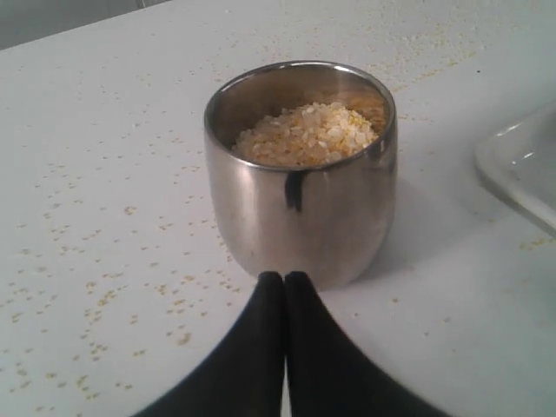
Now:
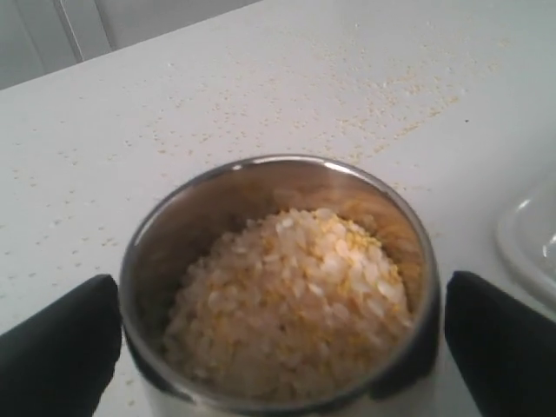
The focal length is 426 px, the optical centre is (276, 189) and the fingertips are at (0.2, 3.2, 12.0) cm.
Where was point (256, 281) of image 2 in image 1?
[285, 140]
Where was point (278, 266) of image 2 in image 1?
[300, 133]
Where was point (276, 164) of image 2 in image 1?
[305, 68]
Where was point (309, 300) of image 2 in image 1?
[317, 149]
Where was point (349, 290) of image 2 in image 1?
[343, 146]
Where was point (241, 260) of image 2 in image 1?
[276, 128]
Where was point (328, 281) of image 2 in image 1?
[331, 140]
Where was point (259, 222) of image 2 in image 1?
[290, 111]
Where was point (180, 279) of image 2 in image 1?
[235, 139]
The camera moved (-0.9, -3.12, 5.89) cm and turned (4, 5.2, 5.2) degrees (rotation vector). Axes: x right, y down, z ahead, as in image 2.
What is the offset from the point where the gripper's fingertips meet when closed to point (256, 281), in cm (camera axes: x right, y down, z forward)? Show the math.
In image 1: (285, 140)
Lens distortion: small
Corrected for the turn = (285, 140) rotated by (-4, -5.2, -5.2) degrees = (243, 171)
Parallax in y = 171 - 281 = -110 px
Pixels from centre = 171 - 189 = -18 px
Depth = (focal length * move down - pixels from centre * move ahead) / parallax = (426 * (-3.12) - (-18) * 5.89) / (-110) = (-1329.12 - (-106.02)) / (-110) = -1223.1 / (-110) = 11.1 cm
Right of the camera = (x - centre x) * depth / focal length = (256 - 276) * 11.1 / 426 = -0.5 cm
Down from the camera = (y - centre y) * depth / focal length = (281 - 189) * 11.1 / 426 = 2.4 cm
From the fingertips = (right, down, depth) - fingertips = (-0.5, 2.4, 11.1) - (0.2, 3.2, 12.0) = (-0.7, -0.8, -0.9) cm
Would closing now pinch that exact spot? maybe
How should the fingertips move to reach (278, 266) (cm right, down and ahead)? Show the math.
In image 1: (300, 133)
Lens distortion: small
Corrected for the turn = (300, 133) rotated by (-4, -5.2, -5.2) degrees = (258, 163)
Parallax in y = 163 - 266 = -103 px
Pixels from centre = 163 - 189 = -26 px
Depth = (focal length * move down - pixels from centre * move ahead) / parallax = (426 * (-3.12) - (-26) * 5.89) / (-103) = (-1329.12 - (-153.14)) / (-103) = -1175.98 / (-103) = 11.4 cm
Right of the camera = (x - centre x) * depth / focal length = (278 - 276) * 11.4 / 426 = 0.1 cm
Down from the camera = (y - centre y) * depth / focal length = (266 - 189) * 11.4 / 426 = 2.1 cm
From the fingertips = (right, down, depth) - fingertips = (0.1, 2.1, 11.4) - (0.2, 3.2, 12.0) = (-0.1, -1.1, -0.6) cm
Would closing now pinch that exact spot? maybe
